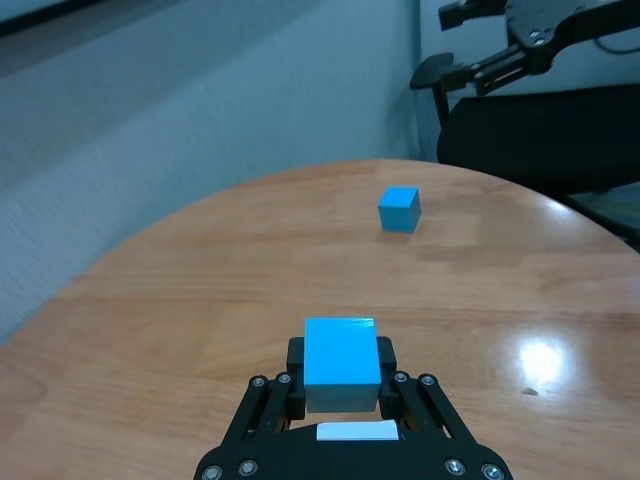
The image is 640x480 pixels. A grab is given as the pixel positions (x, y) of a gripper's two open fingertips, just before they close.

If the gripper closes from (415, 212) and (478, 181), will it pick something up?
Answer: No

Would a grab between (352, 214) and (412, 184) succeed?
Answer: No

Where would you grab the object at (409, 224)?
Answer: [[375, 214], [428, 218]]

